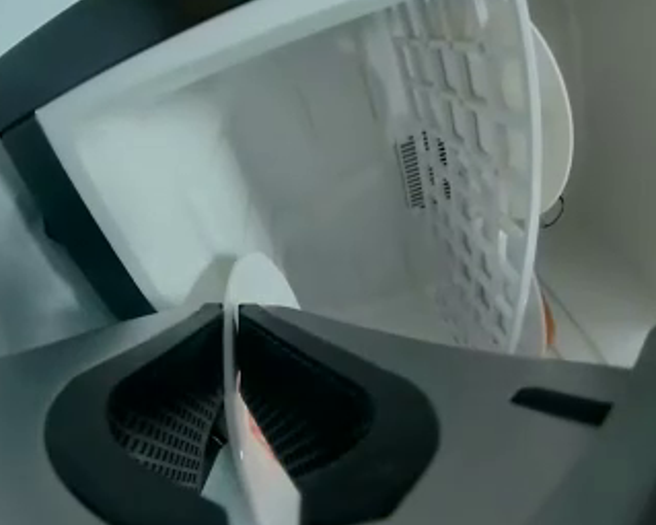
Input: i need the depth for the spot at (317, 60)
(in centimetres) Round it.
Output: about 24 centimetres
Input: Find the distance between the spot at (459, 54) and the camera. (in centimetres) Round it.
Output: about 16 centimetres
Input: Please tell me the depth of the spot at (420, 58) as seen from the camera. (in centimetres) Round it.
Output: about 21 centimetres
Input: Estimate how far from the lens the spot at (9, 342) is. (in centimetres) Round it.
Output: about 8 centimetres
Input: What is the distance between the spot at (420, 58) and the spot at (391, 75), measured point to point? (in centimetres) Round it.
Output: about 5 centimetres
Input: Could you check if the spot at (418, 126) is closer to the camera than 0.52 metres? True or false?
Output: true
